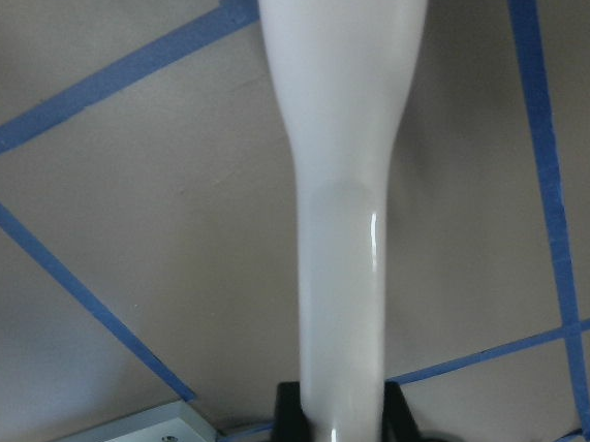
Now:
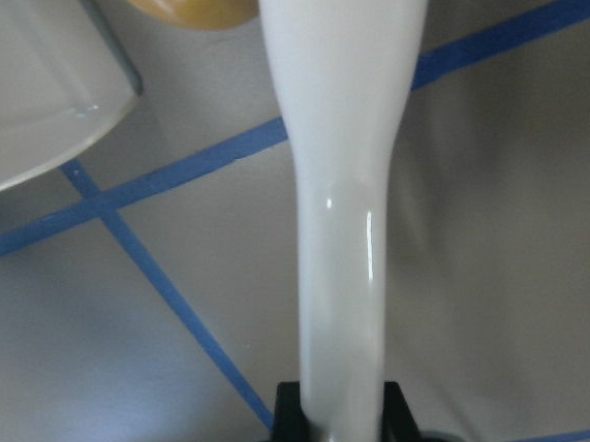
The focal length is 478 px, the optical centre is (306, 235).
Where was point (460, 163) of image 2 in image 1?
hidden
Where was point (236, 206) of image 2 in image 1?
[87, 158]
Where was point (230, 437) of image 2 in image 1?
[133, 403]
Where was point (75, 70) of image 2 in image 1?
out of view
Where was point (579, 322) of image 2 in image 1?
[439, 250]
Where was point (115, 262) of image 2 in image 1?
out of view
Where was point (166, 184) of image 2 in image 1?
[9, 140]
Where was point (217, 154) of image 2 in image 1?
[55, 104]
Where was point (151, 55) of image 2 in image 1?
out of view
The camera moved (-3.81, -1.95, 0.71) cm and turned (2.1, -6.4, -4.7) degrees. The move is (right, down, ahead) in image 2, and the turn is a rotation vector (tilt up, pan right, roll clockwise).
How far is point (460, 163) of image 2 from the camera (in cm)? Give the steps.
In image 1: hidden, so can't triangulate
Depth ~ 19.3 cm
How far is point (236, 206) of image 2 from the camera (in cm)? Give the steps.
In image 1: (87, 158)
Lens distortion: small
Corrected for the turn = (87, 158) rotated by (-2.1, 6.4, 4.7) degrees = (156, 164)
Disparity in x = 156 - 236 = -80 px
Pixels from centre = 156 - 306 = -150 px
Depth = (focal length * move right - pixels from centre * move ahead) / disparity = (478 * (-3.81) - (-150) * 0.71) / (-80) = (-1821.18 - (-106.5)) / (-80) = -1714.68 / (-80) = 21.4 cm
